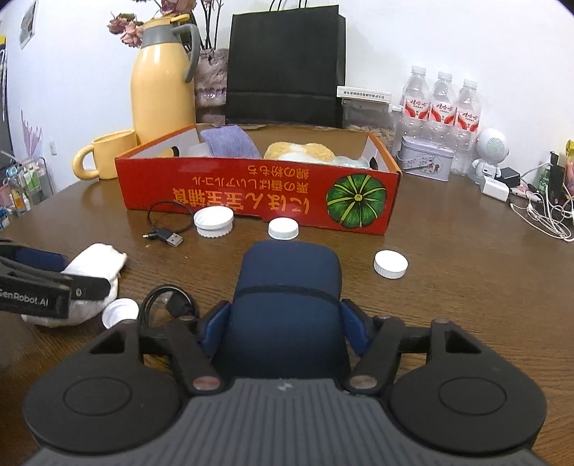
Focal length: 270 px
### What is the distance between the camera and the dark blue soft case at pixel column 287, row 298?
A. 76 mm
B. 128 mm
B.

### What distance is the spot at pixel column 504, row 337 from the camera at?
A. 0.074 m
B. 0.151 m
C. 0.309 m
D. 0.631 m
B.

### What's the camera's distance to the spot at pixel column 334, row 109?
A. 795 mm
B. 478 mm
B.

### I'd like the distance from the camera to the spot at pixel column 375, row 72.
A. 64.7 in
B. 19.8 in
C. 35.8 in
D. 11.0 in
B.

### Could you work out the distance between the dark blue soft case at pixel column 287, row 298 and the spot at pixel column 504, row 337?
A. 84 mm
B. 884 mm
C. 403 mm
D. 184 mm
D.

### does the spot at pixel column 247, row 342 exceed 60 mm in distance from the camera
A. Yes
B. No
A.

